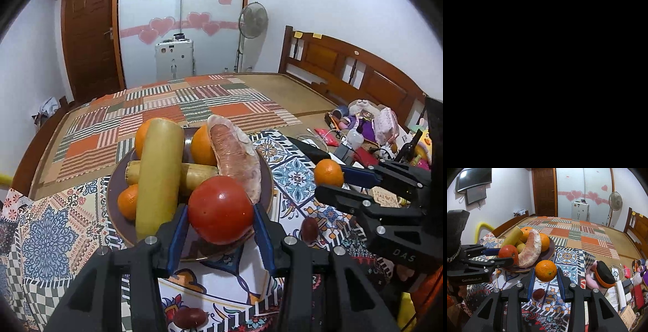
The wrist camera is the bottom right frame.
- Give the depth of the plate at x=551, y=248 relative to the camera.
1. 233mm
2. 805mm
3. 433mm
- 1.
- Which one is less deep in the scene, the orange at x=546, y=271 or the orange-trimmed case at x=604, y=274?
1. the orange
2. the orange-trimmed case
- 1.
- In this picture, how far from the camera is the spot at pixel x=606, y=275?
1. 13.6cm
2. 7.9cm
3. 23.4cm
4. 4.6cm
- 3.
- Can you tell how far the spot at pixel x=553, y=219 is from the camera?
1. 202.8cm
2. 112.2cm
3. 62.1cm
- 2.
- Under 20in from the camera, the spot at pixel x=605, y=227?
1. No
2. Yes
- 1.
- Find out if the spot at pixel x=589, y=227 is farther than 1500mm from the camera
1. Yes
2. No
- 2.
